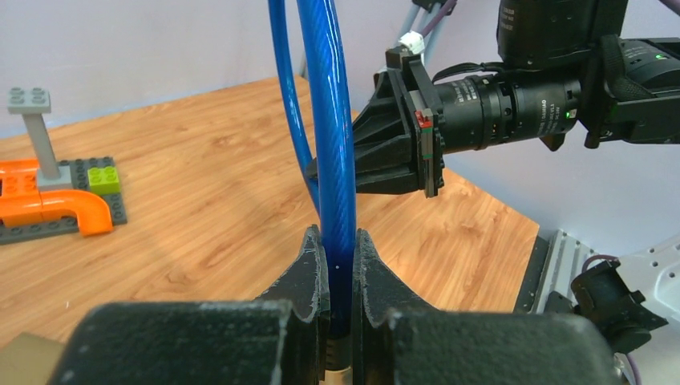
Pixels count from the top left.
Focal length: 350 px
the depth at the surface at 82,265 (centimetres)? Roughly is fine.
38 centimetres
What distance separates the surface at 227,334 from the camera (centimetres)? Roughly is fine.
3 centimetres
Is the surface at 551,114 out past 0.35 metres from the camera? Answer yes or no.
no
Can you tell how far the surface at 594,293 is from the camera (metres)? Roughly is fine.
0.43 metres
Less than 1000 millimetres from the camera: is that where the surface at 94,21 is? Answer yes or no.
yes
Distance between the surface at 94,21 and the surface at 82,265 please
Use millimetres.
356 millimetres
